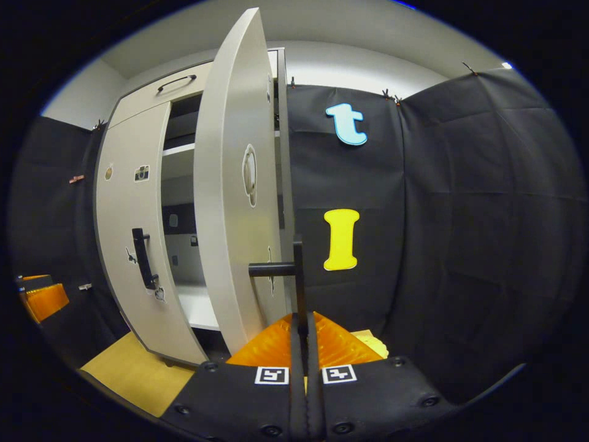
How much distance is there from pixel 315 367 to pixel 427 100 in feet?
4.057

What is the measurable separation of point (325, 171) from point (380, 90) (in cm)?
83.6

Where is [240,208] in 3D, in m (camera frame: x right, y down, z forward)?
(-0.033, -0.009, 0.117)

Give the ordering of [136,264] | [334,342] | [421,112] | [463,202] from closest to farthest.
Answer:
1. [334,342]
2. [136,264]
3. [463,202]
4. [421,112]

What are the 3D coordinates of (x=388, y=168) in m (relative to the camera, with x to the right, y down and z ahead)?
(0.453, -0.292, 0.853)

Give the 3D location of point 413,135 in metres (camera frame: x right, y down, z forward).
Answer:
(0.627, -0.520, 0.813)

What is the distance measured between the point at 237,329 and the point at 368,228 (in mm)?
832

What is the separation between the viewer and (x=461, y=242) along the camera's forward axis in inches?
22.16

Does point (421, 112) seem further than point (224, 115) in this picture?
Yes

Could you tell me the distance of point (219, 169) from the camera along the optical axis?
8.8 cm

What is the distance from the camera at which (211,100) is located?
86 mm

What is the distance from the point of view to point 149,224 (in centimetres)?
30.5

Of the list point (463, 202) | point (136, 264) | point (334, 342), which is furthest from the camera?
point (463, 202)

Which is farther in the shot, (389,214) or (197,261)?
(389,214)

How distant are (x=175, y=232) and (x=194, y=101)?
50.7 centimetres

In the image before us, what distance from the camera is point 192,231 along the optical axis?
2.088 feet

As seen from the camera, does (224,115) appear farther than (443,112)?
No

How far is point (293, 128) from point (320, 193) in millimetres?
361

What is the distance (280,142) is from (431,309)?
3.083 ft

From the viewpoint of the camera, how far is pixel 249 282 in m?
0.119

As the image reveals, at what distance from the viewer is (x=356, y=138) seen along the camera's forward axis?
82.7cm

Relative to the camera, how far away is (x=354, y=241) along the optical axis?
836 mm

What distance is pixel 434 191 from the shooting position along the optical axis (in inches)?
28.00
